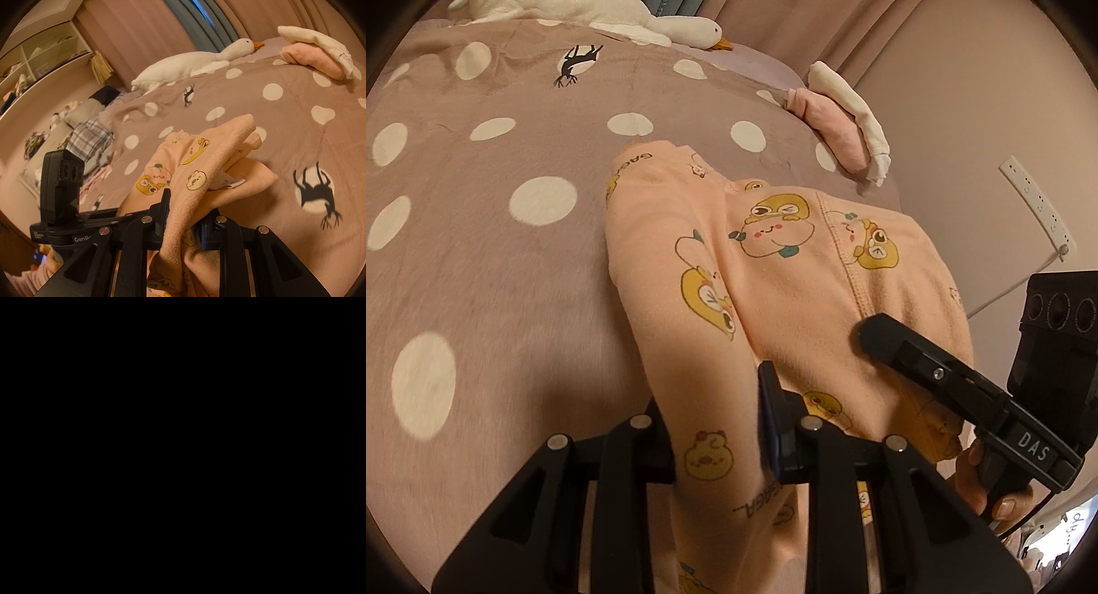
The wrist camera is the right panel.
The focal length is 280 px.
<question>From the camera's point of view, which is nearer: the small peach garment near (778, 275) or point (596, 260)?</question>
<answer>the small peach garment near (778, 275)</answer>
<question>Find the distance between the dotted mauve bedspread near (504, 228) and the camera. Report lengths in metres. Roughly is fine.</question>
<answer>0.17 metres</answer>
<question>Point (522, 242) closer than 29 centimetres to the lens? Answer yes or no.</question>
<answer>yes</answer>
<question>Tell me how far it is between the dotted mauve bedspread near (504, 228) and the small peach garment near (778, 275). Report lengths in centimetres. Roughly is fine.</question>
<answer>21 centimetres</answer>
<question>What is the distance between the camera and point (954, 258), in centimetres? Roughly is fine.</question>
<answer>82 centimetres</answer>
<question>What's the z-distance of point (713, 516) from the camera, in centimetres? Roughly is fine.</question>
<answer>6 centimetres</answer>
